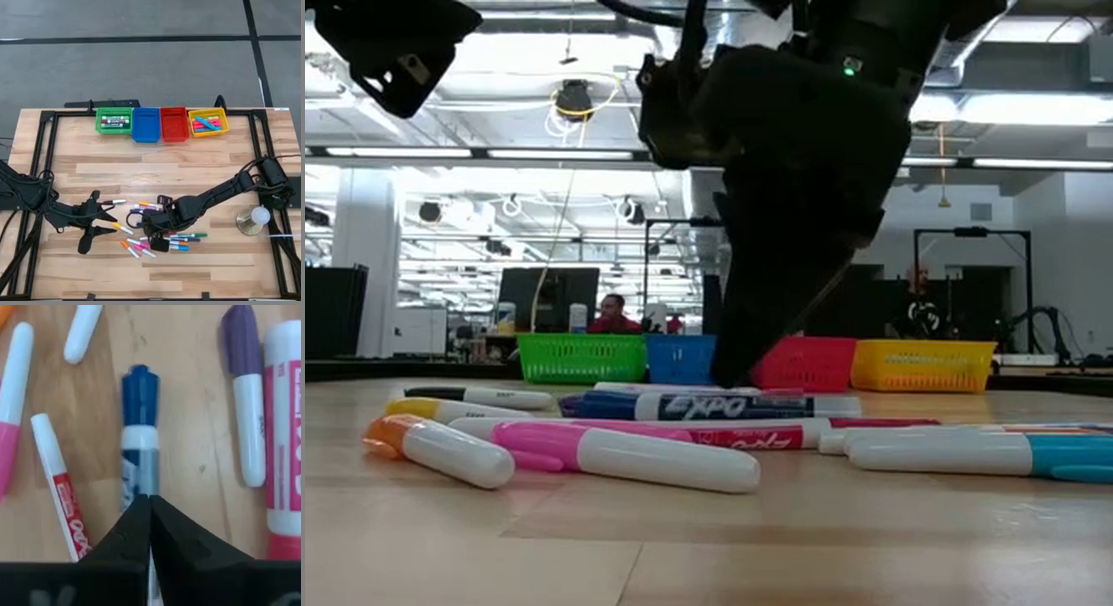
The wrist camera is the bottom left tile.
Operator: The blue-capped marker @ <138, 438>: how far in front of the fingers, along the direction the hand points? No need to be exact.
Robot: 2 cm.
